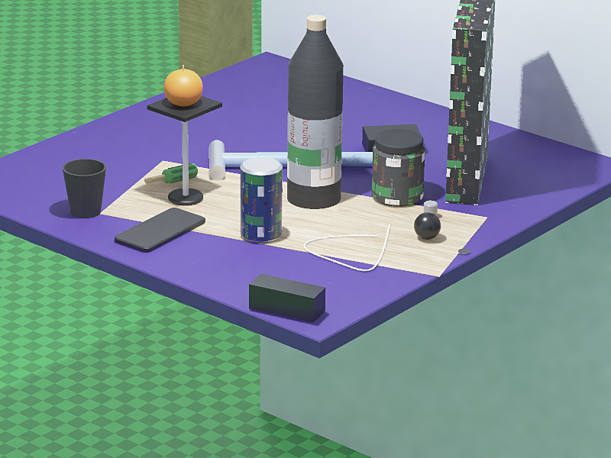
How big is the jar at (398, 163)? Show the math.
Actual size ≈ 12.6 cm
Opposite edges: (397, 206), (399, 129)
Apparent size = √((399 − 397)² + (206 − 129)²) = 77 px
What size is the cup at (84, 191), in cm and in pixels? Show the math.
Actual size ≈ 9.8 cm
Opposite edges: (84, 159), (84, 217)
Apparent size = 217 − 159 = 58 px
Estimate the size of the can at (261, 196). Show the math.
Actual size ≈ 13.4 cm
Opposite edges: (261, 157), (261, 243)
Apparent size = 243 − 157 = 86 px
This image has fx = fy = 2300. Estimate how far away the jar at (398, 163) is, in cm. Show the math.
Depth = focal length × actual size / apparent size = 2300 × 12.6 / 77 = 376.4 cm
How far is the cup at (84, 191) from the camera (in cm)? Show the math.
Depth = focal length × actual size / apparent size = 2300 × 9.8 / 58 = 388.6 cm
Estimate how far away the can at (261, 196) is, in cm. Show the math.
Depth = focal length × actual size / apparent size = 2300 × 13.4 / 86 = 358.4 cm
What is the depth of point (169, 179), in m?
3.792
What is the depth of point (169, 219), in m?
3.655
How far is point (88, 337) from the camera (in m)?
4.998
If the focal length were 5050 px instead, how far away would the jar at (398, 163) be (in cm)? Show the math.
Depth = focal length × actual size / apparent size = 5050 × 12.6 / 77 = 826.4 cm
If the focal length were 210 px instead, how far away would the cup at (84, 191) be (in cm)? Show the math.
Depth = focal length × actual size / apparent size = 210 × 9.8 / 58 = 35.5 cm
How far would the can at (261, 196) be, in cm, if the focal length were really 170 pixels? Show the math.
Depth = focal length × actual size / apparent size = 170 × 13.4 / 86 = 26.5 cm
